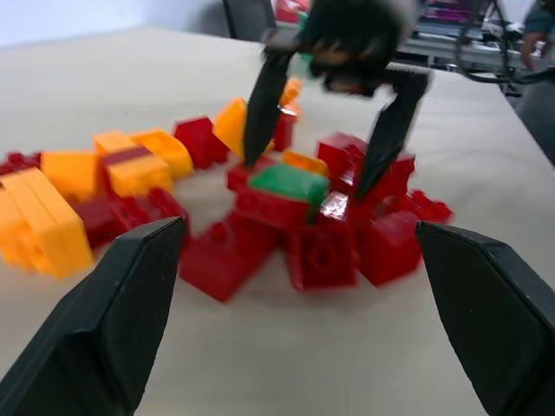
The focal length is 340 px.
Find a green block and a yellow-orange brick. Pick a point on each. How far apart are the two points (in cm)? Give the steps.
Green block: at (284, 179), depth ≈ 19.3 cm
Yellow-orange brick: at (72, 172), depth ≈ 20.6 cm
Offset in the image plane ≈ 12.8 cm
Depth offset = 20.6 − 19.3 = 1.3 cm
Straight-line distance = √(offset in the image plane² + depth offset²) = √(12.8² + 1.3²) = 12.9 cm
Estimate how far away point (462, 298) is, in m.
0.078
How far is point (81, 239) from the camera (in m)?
0.162
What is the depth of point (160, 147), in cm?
24.9
